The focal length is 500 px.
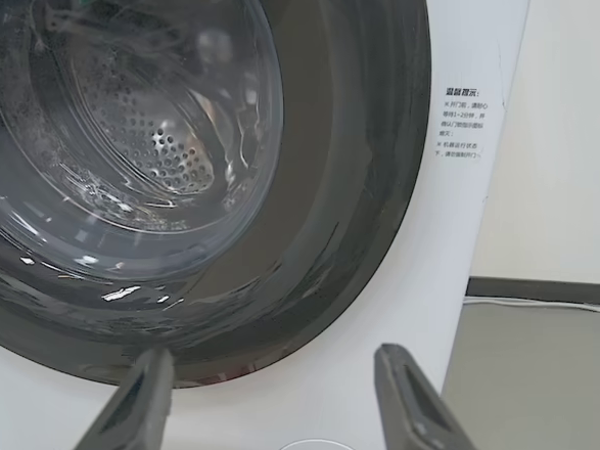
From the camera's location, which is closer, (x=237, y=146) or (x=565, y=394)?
(x=237, y=146)

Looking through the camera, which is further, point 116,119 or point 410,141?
point 116,119

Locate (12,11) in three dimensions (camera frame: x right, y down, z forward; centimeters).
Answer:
(-21.7, -16.2, 37.9)

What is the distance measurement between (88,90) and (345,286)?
260 millimetres

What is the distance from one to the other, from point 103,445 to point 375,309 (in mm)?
351

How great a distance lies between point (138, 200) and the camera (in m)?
0.437

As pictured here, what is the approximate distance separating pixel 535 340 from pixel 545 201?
8.73 inches

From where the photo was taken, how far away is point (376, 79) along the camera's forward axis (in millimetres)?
306

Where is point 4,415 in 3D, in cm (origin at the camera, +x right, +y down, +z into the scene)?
(-34.0, 21.9, 53.6)

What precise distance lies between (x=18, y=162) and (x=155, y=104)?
5.44 inches

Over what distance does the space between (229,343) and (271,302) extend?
2.31 inches

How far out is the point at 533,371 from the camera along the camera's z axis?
29.70 inches

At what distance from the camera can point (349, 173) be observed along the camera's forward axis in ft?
1.085

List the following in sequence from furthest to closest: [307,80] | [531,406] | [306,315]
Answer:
[531,406]
[306,315]
[307,80]

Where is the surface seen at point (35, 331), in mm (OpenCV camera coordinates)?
(-244, 98, 440)

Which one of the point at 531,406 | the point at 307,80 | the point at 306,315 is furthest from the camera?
the point at 531,406

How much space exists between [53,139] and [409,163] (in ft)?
0.982

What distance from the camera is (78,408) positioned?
0.511 meters

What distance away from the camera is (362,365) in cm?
43.9

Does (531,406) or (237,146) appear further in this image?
(531,406)

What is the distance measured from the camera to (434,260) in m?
0.387

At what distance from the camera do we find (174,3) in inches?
14.29

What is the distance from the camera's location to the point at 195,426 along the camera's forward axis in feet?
1.646
